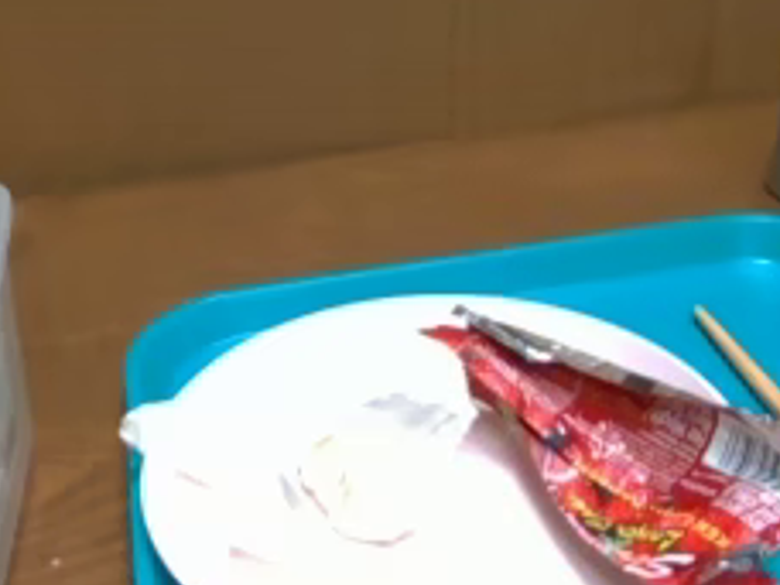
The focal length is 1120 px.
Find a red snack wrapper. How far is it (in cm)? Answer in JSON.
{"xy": [696, 487], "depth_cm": 30.9}
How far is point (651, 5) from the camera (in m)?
0.589
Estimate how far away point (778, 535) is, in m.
0.289
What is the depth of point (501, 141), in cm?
60.6
